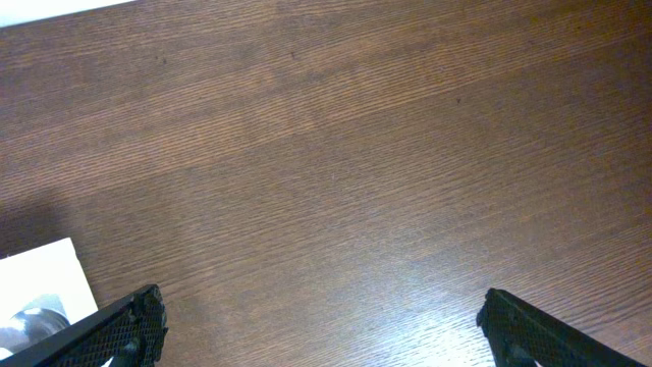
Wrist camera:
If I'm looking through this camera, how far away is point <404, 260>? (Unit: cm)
Roughly 30.7 centimeters.
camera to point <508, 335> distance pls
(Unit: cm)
Roughly 8.2 centimeters.
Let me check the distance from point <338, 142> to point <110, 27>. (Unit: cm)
Roughly 22.1 centimeters.
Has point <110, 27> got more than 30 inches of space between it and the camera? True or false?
False.
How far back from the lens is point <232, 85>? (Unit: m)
Roughly 0.294 meters.
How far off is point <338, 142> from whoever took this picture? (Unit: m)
Roughly 0.305 meters.
